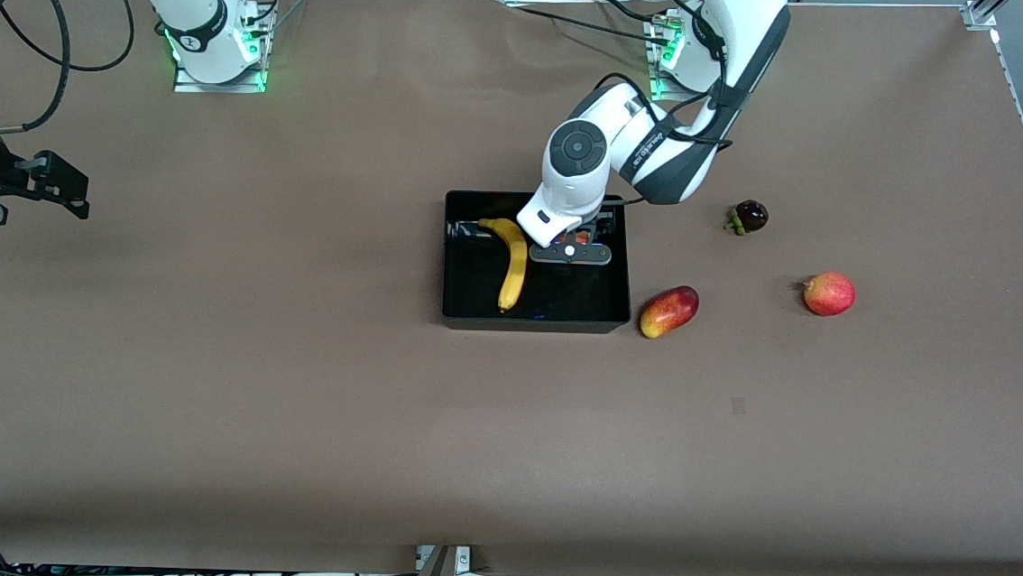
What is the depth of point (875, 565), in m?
0.96
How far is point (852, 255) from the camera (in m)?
1.14
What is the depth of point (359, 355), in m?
1.08
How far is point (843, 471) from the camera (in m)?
1.01
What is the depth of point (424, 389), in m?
1.06
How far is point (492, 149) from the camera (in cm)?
121.2
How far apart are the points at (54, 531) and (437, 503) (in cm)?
63.8
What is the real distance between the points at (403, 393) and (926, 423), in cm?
92.2
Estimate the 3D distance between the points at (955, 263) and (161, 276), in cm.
152.7
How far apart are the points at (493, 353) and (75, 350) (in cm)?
76.5
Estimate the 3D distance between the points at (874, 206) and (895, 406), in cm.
39.9
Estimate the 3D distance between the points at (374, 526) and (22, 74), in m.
1.21
